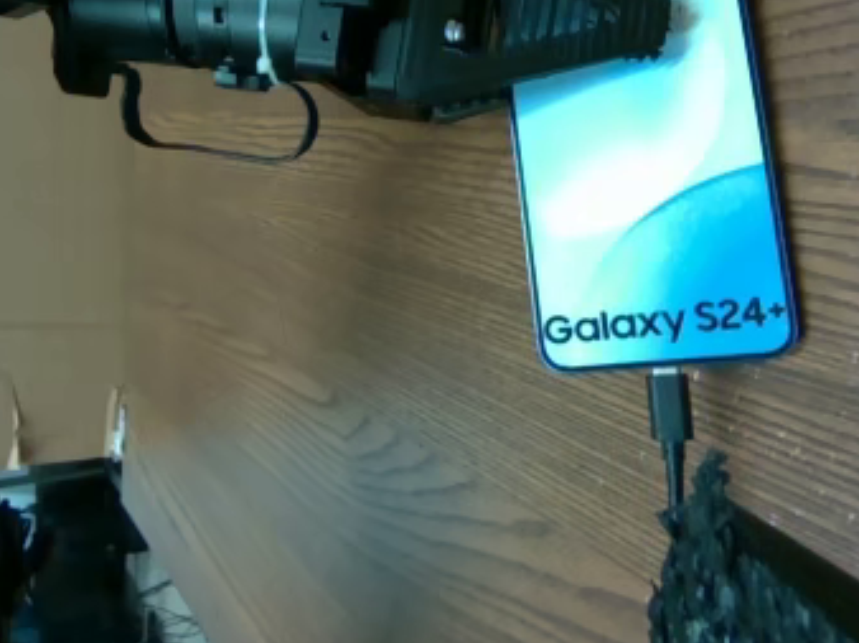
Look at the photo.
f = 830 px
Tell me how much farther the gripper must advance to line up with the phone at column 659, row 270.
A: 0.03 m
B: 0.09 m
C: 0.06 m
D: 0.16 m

D

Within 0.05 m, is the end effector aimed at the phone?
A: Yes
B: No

B

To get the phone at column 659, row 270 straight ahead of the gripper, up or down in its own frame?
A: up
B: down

B

